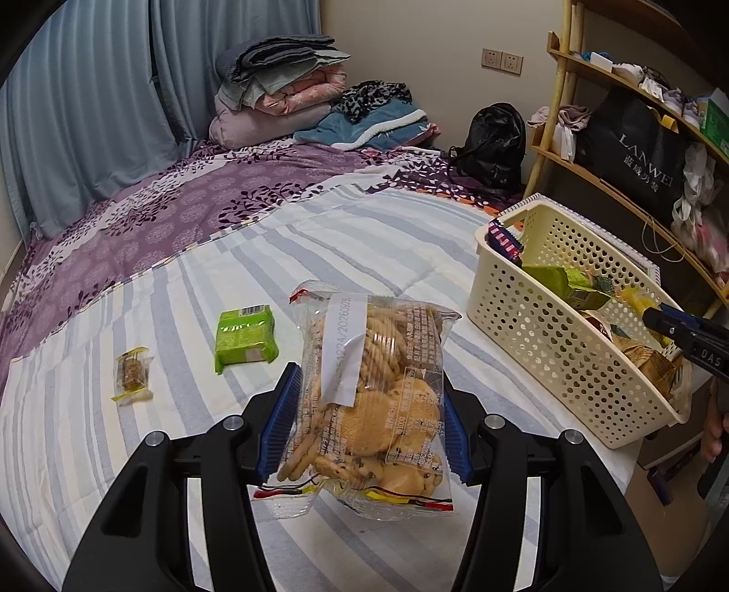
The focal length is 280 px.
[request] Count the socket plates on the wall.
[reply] Two
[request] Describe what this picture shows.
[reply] A black gripper holds a clear bag of cookies above a bed with a striped sheet, where two small packages lie near a cream perforated basket of items, with folded bedding and a shelf in the background.
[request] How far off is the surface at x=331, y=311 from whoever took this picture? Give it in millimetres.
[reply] 102
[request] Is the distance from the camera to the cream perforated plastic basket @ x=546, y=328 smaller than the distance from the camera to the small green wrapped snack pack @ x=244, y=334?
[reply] yes
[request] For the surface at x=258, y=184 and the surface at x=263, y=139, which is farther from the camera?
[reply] surface at x=263, y=139
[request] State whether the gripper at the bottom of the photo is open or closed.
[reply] Partly open, with its jaws around an object
